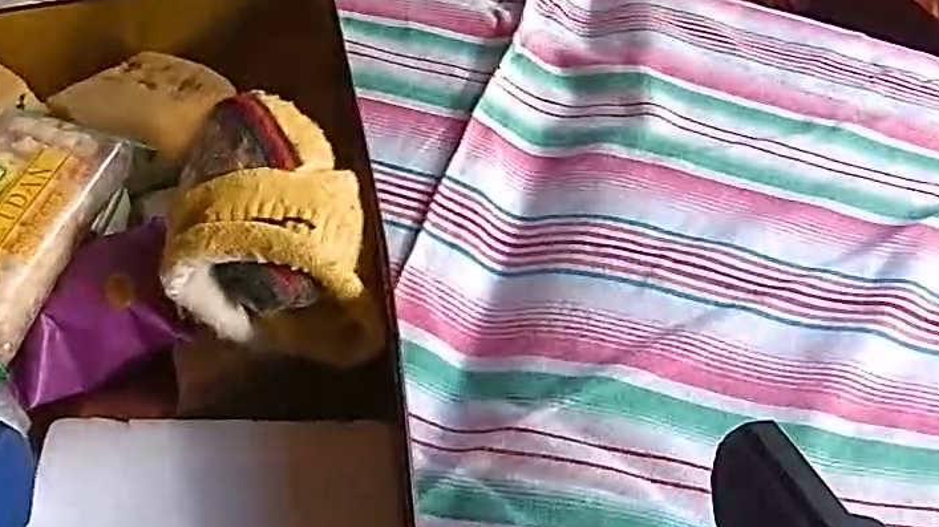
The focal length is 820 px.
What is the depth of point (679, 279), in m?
0.28
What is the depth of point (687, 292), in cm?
27.7
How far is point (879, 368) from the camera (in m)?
0.25
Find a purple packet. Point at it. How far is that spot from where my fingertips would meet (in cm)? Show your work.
Where the fingertips would meet: at (377, 410), depth ≈ 12.9 cm
Purple packet: at (105, 313), depth ≈ 22.9 cm
Ahead = object depth − fingertip depth = 22.9 − 12.9 = 10.0 cm
Right of the fingertips ≈ -7.9 cm
Down from the fingertips ≈ 0.1 cm
Distance = √(ahead² + right² + down²) = √(10.0² + (-7.9)² + 0.1²) = 12.7 cm
